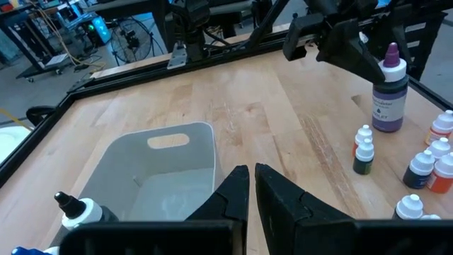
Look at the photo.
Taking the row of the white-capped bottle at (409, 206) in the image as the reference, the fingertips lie above it.
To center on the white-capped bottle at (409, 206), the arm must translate right.
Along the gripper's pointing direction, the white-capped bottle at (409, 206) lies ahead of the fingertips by 6 centimetres.
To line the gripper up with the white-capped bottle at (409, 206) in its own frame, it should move 14 centimetres right and 7 centimetres down.
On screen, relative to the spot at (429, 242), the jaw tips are higher.
